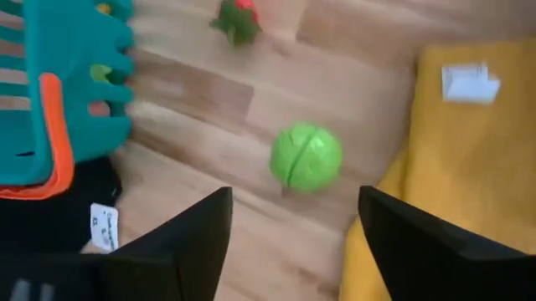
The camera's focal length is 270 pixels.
**With y growing downward, would a filter keeping objects whose y is greater than the y of the toy strawberry at pixel 237,21 keep the green ball?**
yes

**Suppose the photo is turned upside down. Does the green ball end up nearer the top than the toy strawberry at pixel 237,21?**
yes

